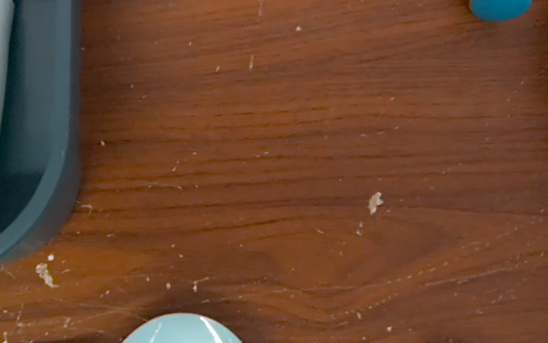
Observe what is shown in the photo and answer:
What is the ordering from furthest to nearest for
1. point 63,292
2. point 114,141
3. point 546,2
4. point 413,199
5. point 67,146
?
point 546,2 → point 413,199 → point 114,141 → point 63,292 → point 67,146

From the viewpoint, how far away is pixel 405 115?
264mm

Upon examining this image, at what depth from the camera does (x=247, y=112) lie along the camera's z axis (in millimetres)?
248

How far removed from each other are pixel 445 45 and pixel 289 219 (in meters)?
0.12

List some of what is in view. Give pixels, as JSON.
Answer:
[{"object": "dark teal box", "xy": [54, 134]}]

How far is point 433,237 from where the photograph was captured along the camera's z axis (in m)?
0.25

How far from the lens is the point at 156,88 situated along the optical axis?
242mm

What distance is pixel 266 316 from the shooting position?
22.5 cm

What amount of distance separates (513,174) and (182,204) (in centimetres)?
16.3

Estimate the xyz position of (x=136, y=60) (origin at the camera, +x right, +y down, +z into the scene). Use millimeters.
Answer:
(-74, -55, 243)

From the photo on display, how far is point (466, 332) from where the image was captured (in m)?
0.24

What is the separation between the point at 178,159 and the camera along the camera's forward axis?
0.769 feet

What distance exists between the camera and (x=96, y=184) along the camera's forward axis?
22.3 cm

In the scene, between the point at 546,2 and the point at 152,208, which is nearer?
the point at 152,208

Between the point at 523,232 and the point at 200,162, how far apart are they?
0.517 ft

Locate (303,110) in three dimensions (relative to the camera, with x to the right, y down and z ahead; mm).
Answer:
(12, -29, 254)

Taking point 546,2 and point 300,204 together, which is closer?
point 300,204

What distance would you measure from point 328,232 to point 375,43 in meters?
0.10
